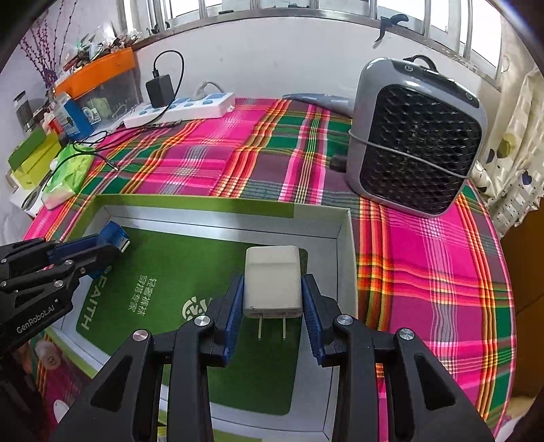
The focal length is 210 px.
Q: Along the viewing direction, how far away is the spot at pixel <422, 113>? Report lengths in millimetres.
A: 99 millimetres
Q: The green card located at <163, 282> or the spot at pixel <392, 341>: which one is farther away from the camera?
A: the green card located at <163, 282>
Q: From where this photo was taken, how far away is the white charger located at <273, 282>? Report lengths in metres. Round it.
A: 0.11 metres
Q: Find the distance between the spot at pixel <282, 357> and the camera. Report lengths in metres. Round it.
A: 0.11 metres
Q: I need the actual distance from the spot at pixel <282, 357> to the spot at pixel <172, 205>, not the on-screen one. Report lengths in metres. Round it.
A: 0.14 metres
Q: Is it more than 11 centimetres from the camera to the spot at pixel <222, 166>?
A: yes
